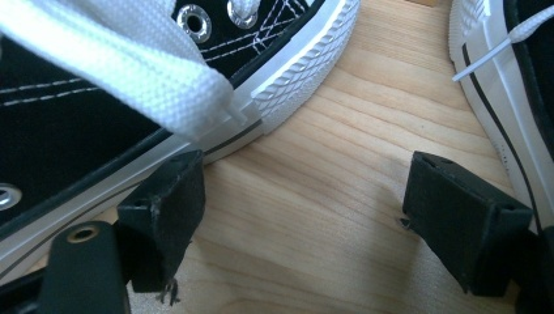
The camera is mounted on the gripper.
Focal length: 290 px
Prompt: distance point [97, 38] and point [179, 259]
Give it in cm.
Response: around 5.1 cm

Prompt: Tell me which of point [179, 259] and point [499, 162] sits nearer to the lens.
Response: point [179, 259]

Prompt: Please report how much more distance separates the camera from point [528, 172] than from point [24, 131]. Give it in cm.
Response: around 3.0 cm

